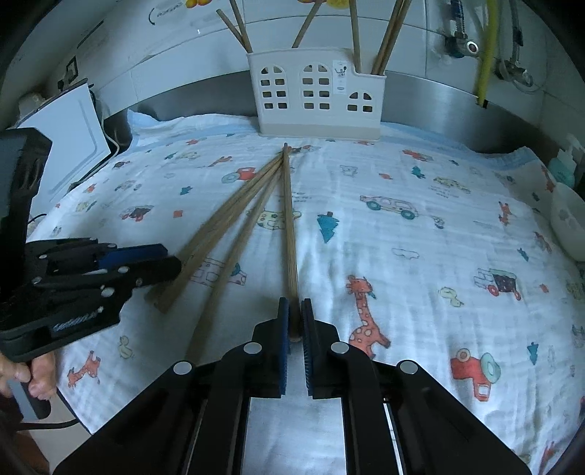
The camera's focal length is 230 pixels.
For this image, determine the depth of the spot at (121, 343).
=> About 11.7 cm
Estimate the distance from the camera to the spot at (204, 428).
=> About 4.0 cm
Measure the straight-line distance from the spot at (389, 266) to the spot at (438, 291).
=> About 4.0 cm
The spot at (446, 290) and the spot at (164, 224): how much farther off is the second one?
=> About 7.1 cm
which is deeper the spot at (389, 266) or the spot at (322, 59)
=> The spot at (322, 59)
Tell me if the spot at (438, 291) is beyond 20 cm from the camera. True or false?
=> False
